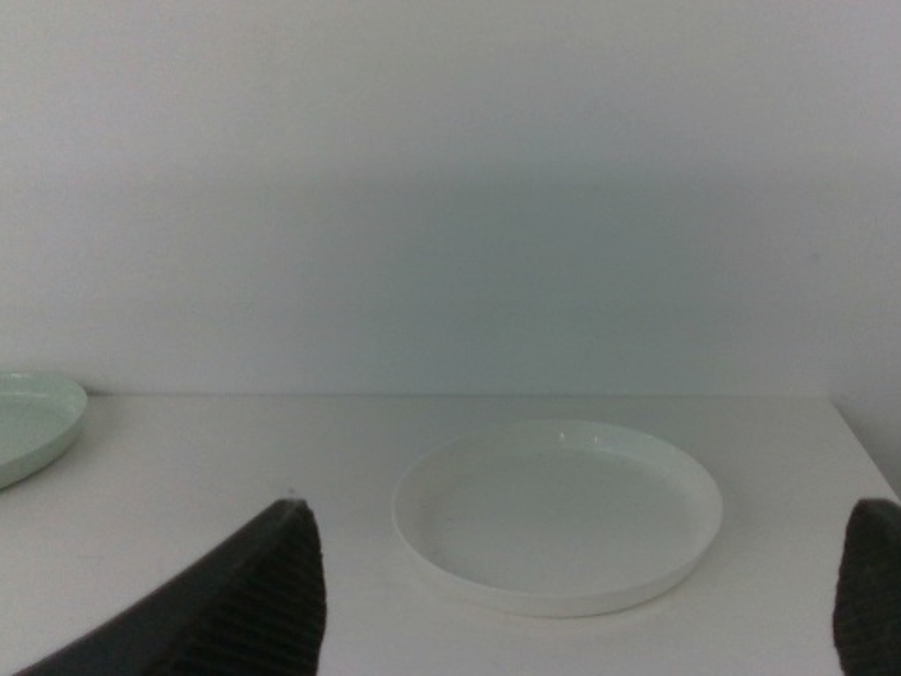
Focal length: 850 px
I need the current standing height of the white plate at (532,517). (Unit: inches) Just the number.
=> 0.7
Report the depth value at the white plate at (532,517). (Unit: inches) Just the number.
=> 19.6
